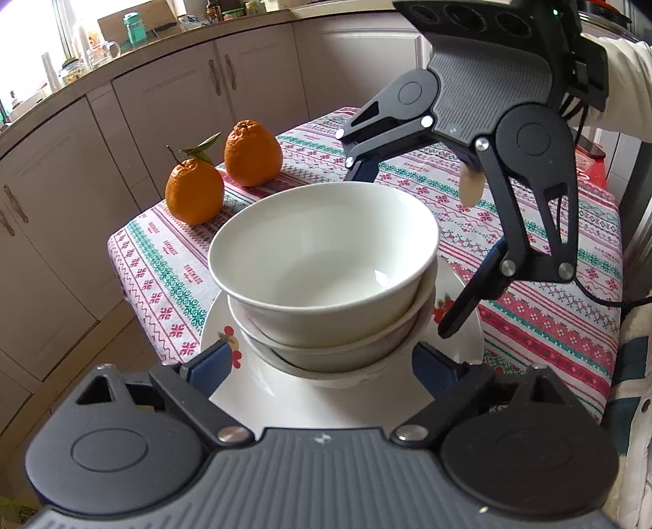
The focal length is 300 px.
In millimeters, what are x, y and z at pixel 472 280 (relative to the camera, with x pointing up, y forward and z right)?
(-3, 133, 72)

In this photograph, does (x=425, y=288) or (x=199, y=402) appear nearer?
(x=199, y=402)

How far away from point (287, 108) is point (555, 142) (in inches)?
49.01

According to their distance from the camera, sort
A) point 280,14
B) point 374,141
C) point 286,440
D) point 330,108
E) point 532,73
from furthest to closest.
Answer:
point 330,108 → point 280,14 → point 374,141 → point 532,73 → point 286,440

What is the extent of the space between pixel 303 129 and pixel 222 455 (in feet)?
1.916

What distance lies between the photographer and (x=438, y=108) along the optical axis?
0.478ft

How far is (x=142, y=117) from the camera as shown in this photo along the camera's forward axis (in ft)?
2.385

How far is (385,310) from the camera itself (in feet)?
0.368

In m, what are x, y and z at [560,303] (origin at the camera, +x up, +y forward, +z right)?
(-0.027, 0.212, 0.215)

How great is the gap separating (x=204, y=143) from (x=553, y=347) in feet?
1.366

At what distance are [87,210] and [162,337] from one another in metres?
0.783

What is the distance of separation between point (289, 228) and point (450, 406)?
12.5 cm

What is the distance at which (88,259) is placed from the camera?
0.773m

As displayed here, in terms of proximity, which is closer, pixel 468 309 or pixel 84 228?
pixel 468 309

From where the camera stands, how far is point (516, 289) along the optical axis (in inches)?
9.16

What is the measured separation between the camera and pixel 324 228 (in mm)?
173

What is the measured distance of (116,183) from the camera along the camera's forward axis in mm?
760

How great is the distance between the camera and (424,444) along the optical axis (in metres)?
0.056

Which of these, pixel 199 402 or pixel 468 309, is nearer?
pixel 199 402

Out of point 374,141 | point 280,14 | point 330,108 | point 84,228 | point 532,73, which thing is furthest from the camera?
point 330,108

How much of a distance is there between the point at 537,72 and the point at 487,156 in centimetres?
5.8

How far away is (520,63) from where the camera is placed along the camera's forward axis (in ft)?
0.334

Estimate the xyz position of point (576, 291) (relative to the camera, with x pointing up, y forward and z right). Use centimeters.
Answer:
(-1.8, 21.6, 24.4)
